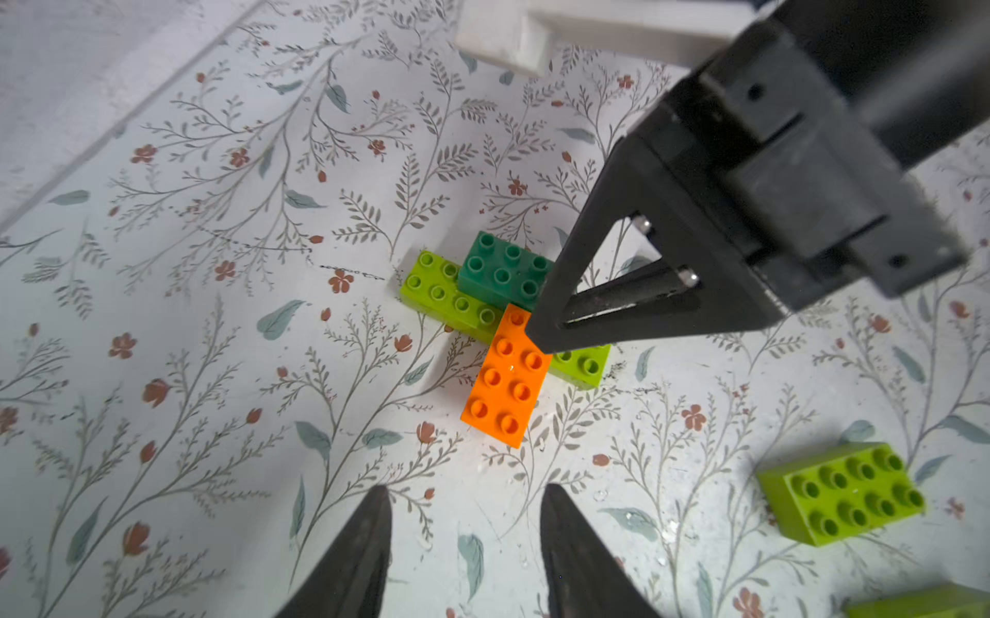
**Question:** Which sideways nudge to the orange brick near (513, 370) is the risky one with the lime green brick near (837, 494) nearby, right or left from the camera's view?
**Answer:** Right

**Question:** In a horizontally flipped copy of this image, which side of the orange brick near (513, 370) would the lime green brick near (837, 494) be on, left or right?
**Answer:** Left

